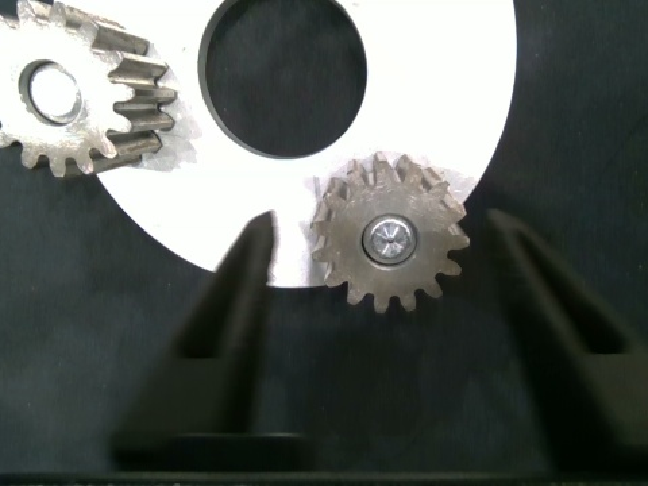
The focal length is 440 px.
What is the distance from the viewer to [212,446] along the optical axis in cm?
6.3

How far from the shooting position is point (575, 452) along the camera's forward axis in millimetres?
74

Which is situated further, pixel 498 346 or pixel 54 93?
pixel 498 346

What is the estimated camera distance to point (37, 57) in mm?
111

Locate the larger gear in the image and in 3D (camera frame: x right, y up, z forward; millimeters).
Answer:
[390,236], at (18, 2, 118)

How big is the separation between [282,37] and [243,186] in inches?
1.86

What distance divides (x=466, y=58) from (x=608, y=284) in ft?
0.302

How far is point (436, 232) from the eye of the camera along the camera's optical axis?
0.382 ft

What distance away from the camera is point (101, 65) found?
4.32 inches

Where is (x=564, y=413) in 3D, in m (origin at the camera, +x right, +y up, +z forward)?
(0.044, -0.031, 0.078)

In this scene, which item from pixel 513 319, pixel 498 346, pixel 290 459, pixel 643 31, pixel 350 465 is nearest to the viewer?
pixel 290 459

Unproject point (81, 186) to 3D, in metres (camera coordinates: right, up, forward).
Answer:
(-0.084, 0.019, 0.154)

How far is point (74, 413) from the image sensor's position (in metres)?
0.182

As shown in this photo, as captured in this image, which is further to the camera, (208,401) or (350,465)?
(350,465)

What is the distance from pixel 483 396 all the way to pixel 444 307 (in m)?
0.041

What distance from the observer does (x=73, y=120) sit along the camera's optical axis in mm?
114

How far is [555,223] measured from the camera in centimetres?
14.3
